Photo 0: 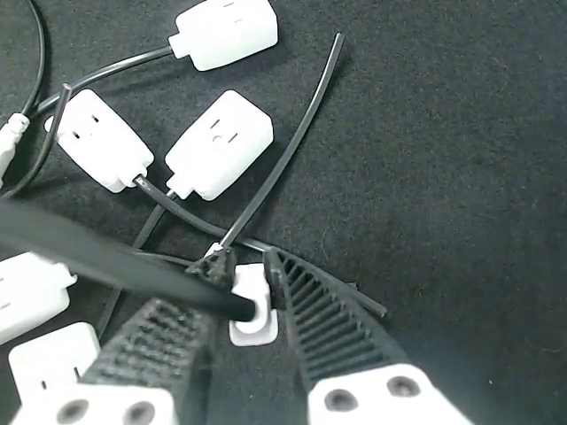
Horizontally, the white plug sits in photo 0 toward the left.
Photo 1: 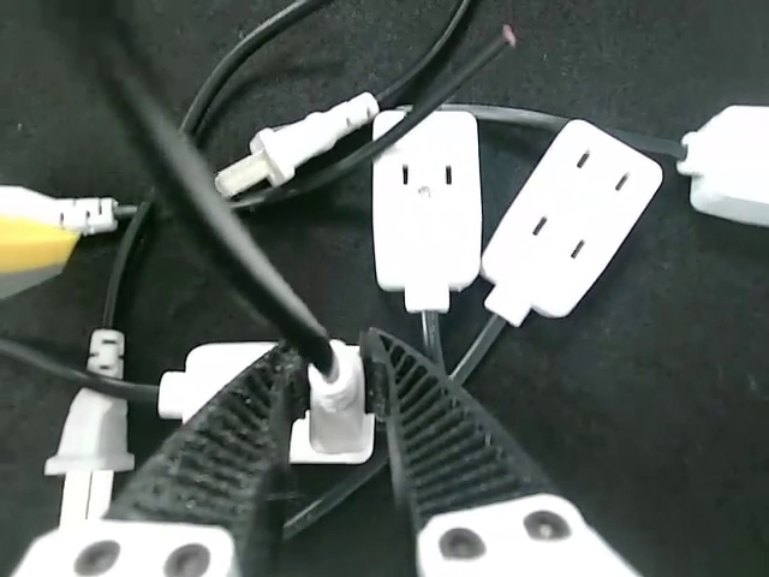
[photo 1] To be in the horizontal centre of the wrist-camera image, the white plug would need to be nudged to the left.
